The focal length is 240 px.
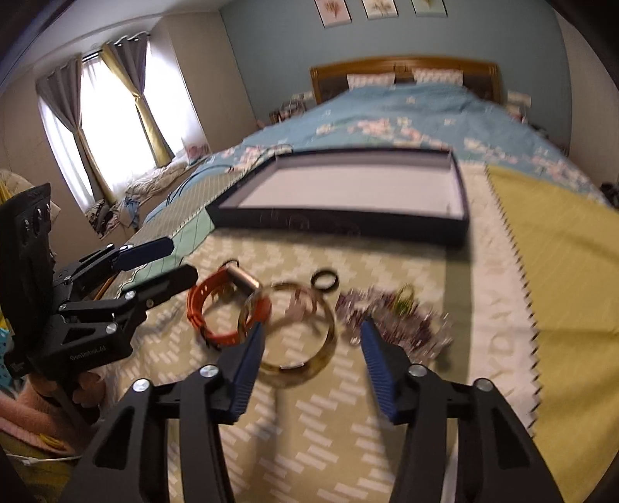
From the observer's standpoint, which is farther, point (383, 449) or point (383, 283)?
point (383, 283)

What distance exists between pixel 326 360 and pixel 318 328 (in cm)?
2.5

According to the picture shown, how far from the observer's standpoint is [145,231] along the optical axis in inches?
15.15

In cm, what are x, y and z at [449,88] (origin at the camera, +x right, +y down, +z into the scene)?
(104.4, -135.3, 116.5)

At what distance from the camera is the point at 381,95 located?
141.4 centimetres

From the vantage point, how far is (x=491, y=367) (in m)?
0.101

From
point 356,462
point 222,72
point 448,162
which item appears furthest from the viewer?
point 222,72

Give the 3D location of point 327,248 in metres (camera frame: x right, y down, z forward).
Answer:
(0.015, -0.018, 0.216)

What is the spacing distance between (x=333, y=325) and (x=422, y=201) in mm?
175

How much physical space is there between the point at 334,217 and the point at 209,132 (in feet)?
8.470

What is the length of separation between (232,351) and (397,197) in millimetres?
233

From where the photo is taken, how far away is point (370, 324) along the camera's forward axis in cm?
11.2

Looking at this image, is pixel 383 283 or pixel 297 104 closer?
pixel 383 283

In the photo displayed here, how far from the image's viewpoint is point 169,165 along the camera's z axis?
6.610 ft

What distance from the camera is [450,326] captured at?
0.428 ft

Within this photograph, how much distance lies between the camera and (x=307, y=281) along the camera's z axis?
0.192 meters

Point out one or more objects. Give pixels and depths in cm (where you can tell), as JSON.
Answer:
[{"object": "watch", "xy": [216, 312], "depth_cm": 18.8}, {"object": "bangle", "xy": [294, 368]}]

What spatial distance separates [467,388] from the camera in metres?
0.065
